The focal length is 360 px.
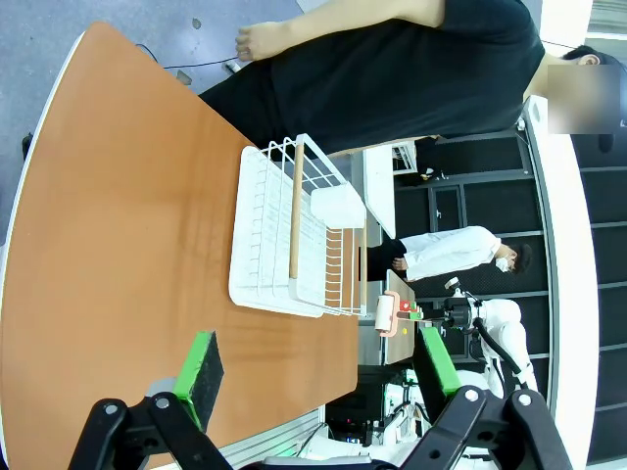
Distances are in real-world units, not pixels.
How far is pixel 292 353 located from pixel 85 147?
24.32 inches

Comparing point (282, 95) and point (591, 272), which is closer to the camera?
point (282, 95)

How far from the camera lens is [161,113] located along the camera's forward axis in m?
0.464

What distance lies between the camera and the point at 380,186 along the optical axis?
1628mm

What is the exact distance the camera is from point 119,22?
3.789 feet

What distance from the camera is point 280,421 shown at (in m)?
0.710

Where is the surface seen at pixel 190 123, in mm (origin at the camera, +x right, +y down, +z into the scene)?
(-197, -187, 527)

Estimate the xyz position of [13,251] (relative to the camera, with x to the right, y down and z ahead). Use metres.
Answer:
(-0.293, 0.011, 0.258)

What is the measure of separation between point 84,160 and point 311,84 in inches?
19.16

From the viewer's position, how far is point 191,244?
51.7 centimetres

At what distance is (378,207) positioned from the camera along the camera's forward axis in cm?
155.7

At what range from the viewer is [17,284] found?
0.259 metres

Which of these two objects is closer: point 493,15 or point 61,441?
point 61,441

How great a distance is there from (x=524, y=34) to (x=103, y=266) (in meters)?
0.789

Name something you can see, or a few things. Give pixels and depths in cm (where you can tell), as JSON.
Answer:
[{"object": "rack", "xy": [293, 235]}, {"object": "table", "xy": [107, 245], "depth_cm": 37.4}]

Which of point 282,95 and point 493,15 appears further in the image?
point 282,95

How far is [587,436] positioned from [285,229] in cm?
362.4

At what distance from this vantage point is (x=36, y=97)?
86.4 cm
